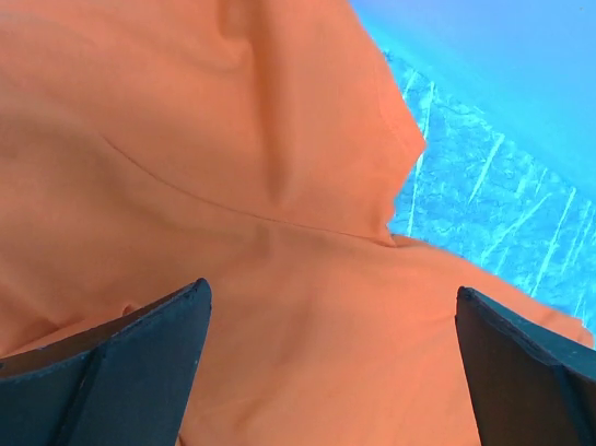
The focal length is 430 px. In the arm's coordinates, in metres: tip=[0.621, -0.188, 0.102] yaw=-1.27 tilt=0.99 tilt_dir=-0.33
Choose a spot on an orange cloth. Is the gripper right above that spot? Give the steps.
Orange cloth: pixel (210, 128)
Spot straight below the gripper: (230, 261)
Error right in the picture ≈ -0.009 m
Error up in the picture ≈ 0.061 m
Picture right, in the arm's axes = (cos(yaw), sin(yaw)) = (cos(-1.27), sin(-1.27)) = (0.296, -0.955)
Picture up, in the arm's axes = (-sin(yaw), cos(yaw)) = (0.955, 0.296)
Move = error right · picture right + error up · picture up = -0.009 · (0.296, -0.955) + 0.061 · (0.955, 0.296) = (0.056, 0.027) m
New position = tip + move = (0.621, -0.188) + (0.056, 0.027) = (0.677, -0.161) m
Length of the move = √(0.056² + 0.027²) = 0.062 m
Lined up (within 0.02 m)? 0.062 ≥ 0.02, so no
